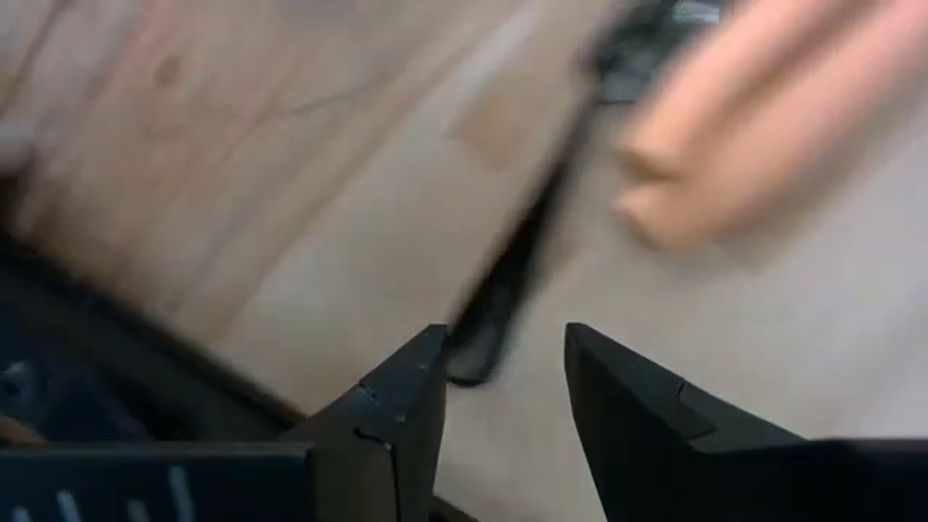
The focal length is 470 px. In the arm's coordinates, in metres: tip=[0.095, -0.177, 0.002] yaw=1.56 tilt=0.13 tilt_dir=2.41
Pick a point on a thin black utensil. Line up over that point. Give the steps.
Thin black utensil: pixel (506, 276)
Where the gripper would land: (498, 318)
Gap right in the picture ~ 0.002 m
Gap up in the picture ~ 0.012 m
Picture right, in the arm's axes = (cos(yaw), sin(yaw)) = (cos(1.56), sin(1.56)) = (0.011, 1.000)
Picture up, in the arm's axes = (-sin(yaw), cos(yaw)) = (-1.000, 0.011)
Move = gap right * picture right + gap up * picture up = 0.002 * (0.011, 1.000) + 0.012 * (-1.000, 0.011) = (-0.012, 0.002) m
New position = tip + move = (0.095, -0.177) + (-0.012, 0.002) = (0.083, -0.175) m
Length of the move = sqrt((-0.012)**2 + 0.002**2) = 0.012 m
Lined up before the move (within 0.02 m)? 0.012 < 0.02, so yes
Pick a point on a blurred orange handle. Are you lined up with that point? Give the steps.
Blurred orange handle: pixel (754, 123)
Where the gripper would land: (498, 318)
Gap right in the picture ~ 0.057 m
Gap up in the picture ~ 0.051 m
Picture right, in the arm's axes = (cos(yaw), sin(yaw)) = (cos(1.56), sin(1.56)) = (0.011, 1.000)
Picture up, in the arm's axes = (-sin(yaw), cos(yaw)) = (-1.000, 0.011)
Move = gap right * picture right + gap up * picture up = 0.057 * (0.011, 1.000) + 0.051 * (-1.000, 0.011) = (-0.050, 0.058) m
New position = tip + move = (0.095, -0.177) + (-0.050, 0.058) = (0.045, -0.119) m
Length of the move = sqrt((-0.050)**2 + 0.058**2) = 0.077 m
Lined up (within 0.02 m)? 0.077 >= 0.02, so no
